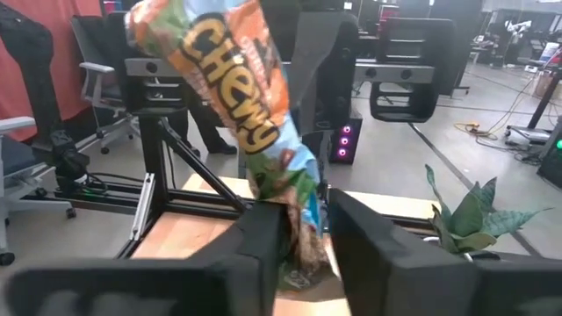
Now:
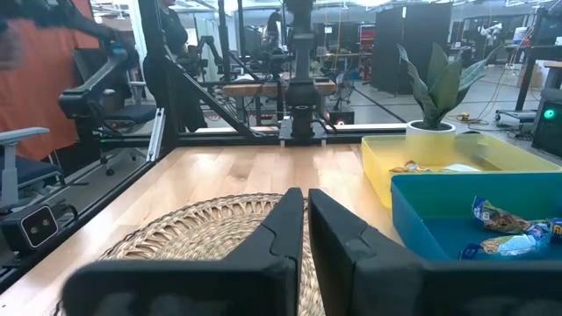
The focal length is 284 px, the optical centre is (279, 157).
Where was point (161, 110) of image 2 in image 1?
[150, 175]
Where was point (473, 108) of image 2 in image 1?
[486, 118]
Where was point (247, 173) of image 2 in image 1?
hidden
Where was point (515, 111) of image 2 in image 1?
[527, 129]
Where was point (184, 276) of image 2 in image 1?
on the gripper
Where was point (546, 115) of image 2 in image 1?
[558, 145]
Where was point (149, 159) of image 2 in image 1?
[133, 237]
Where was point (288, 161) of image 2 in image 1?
hidden
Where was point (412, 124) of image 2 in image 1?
hidden
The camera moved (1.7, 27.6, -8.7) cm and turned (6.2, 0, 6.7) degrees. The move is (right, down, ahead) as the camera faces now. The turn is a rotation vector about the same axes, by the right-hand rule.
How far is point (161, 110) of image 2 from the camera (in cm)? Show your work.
In image 1: (150, 175)
Lens distortion: small
With the camera's turn undone = (150, 175) rotated by (-6.2, 0, -6.7) degrees = (153, 221)
Parallax in y = 221 - 110 = 111 px
Pixels from centre = 221 - 157 = 64 px
Depth = (focal length · move down - pixels from centre · move ahead) / parallax = (284 · 27.6 - 64 · (-8.7)) / 111 = (7838.4 - (-556.8)) / 111 = 8395.2 / 111 = 75.6 cm
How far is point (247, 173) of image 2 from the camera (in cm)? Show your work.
In image 1: hidden, so can't triangulate
Depth ≈ 60.2 cm
